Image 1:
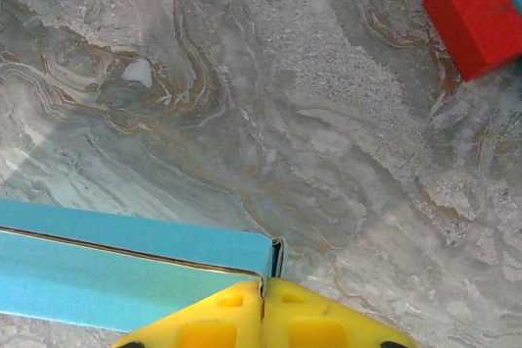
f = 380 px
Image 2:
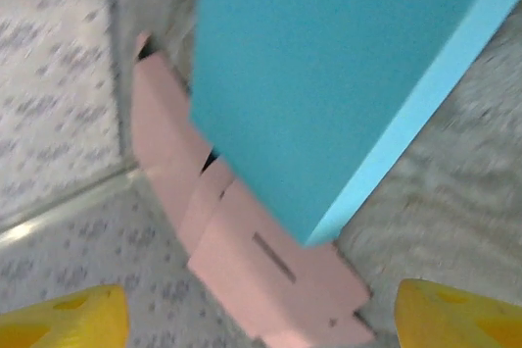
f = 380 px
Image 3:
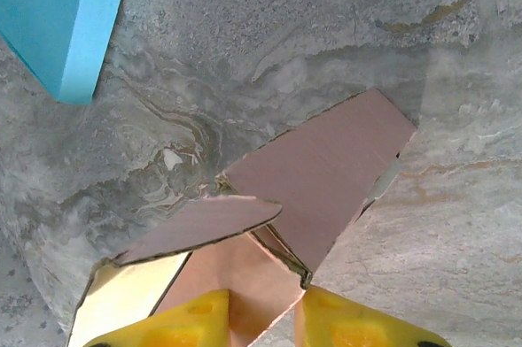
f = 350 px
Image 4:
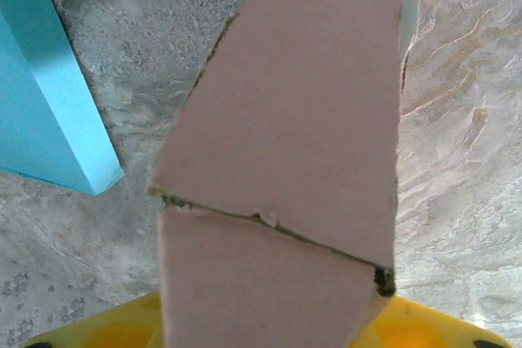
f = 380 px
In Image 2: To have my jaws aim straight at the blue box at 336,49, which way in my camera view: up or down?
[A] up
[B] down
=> A
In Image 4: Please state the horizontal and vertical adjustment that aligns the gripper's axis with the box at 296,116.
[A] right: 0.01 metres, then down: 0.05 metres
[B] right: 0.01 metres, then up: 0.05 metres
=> B
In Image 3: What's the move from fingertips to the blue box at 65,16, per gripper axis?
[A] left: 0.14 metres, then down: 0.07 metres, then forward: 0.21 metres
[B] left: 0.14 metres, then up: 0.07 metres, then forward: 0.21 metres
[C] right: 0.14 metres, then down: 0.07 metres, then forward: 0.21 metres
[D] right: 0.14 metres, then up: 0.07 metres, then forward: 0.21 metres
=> B
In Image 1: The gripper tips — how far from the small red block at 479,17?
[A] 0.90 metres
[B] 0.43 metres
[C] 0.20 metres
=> C
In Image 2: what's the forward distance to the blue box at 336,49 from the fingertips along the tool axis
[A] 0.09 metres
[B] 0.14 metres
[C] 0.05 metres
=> A
